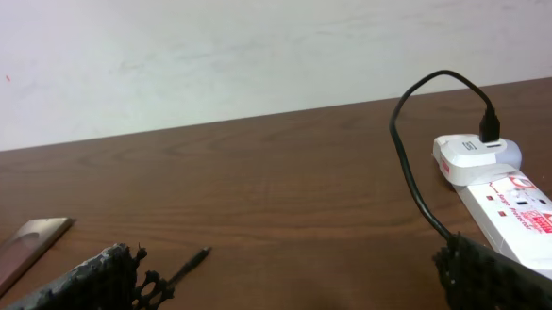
> How far from the socket at pixel x=514, y=206 is the spot at pixel x=261, y=229, in centimetres? Answer in a sentence.
That's roughly 24.6 centimetres.
> Check which of the socket at pixel x=514, y=206 and the plug at pixel x=195, y=259 is farther from the camera. Answer in a sentence.
The plug lies farther out.
> As seen in the photo, which lies farther from the camera: the spot at pixel x=249, y=183 or the spot at pixel x=355, y=57? Tell me briefly.
The spot at pixel x=355, y=57, by depth.
> Report the point-to-point distance between the plug at pixel x=195, y=259 and the spot at pixel x=249, y=183. Use centimetres. Tell me briefly.
Somewhere around 13.8 centimetres.
